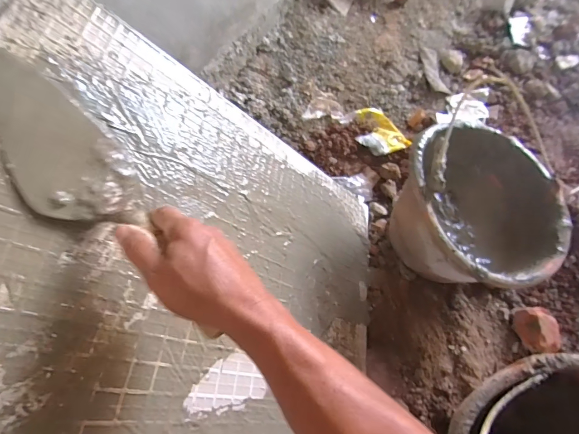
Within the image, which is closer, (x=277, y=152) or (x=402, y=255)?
(x=277, y=152)

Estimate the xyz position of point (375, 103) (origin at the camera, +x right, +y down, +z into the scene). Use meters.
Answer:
(0.227, -0.300, 0.887)

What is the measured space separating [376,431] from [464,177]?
54.7 cm

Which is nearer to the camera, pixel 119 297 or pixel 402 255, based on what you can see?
pixel 119 297

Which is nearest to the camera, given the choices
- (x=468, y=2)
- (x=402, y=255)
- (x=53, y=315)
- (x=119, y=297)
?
(x=53, y=315)

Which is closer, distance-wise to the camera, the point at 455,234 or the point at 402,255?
the point at 455,234

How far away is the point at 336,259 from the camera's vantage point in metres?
0.586

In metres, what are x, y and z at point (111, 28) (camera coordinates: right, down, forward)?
(-0.196, -0.208, 0.387)

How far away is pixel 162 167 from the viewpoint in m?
0.394

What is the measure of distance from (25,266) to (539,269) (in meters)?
0.619

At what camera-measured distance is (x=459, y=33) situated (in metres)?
1.032

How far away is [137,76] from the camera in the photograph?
1.303 ft

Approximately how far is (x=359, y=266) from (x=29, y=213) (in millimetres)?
496

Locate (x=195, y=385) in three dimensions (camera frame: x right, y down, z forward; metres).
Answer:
(-0.097, 0.176, 0.361)

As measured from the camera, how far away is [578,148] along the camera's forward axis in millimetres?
840

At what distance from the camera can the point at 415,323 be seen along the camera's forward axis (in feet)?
1.979

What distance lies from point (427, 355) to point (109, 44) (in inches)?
25.25

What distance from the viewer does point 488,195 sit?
61.4 cm

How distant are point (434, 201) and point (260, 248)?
32.5 cm

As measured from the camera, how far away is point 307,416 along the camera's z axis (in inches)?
8.76

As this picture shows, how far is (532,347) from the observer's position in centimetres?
59.8

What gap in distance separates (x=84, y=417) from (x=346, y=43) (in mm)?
1005

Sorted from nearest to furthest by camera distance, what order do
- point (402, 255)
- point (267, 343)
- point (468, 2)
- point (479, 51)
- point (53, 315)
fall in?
point (267, 343), point (53, 315), point (402, 255), point (479, 51), point (468, 2)
